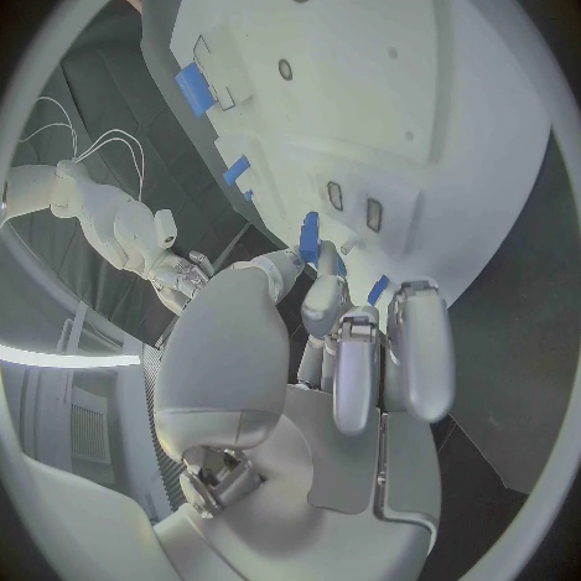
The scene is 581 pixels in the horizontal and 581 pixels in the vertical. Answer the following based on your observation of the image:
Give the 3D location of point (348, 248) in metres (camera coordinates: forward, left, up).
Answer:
(0.159, -0.058, 0.033)

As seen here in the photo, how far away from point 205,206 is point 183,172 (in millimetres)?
229

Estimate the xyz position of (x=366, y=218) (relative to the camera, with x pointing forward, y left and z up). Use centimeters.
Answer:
(11.5, -5.7, 4.3)

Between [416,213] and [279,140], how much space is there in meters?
0.135

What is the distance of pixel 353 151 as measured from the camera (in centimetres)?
9.3

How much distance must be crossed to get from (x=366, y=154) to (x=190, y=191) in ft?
3.639

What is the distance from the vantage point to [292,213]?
0.233 meters

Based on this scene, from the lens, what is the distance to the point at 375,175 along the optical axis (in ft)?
0.287

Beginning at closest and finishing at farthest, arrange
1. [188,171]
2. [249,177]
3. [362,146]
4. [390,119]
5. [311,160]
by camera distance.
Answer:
[390,119], [362,146], [311,160], [249,177], [188,171]

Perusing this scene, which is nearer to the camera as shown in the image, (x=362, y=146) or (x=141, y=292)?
(x=362, y=146)

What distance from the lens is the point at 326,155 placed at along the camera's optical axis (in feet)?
0.368

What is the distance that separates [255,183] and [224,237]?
109.5 centimetres

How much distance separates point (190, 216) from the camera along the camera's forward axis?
3.093ft

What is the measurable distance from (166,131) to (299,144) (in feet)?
3.472

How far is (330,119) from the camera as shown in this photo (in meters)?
0.082

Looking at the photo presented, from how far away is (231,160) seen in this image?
0.805ft

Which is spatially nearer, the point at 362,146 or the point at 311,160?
the point at 362,146

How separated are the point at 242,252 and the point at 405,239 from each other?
122.5 cm

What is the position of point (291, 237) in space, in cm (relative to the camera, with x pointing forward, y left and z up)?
(30.6, -0.2, 7.9)

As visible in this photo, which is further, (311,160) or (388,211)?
(311,160)

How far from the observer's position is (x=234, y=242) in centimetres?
128.2

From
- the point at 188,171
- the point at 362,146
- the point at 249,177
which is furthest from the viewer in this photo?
the point at 188,171

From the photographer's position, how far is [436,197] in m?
0.065
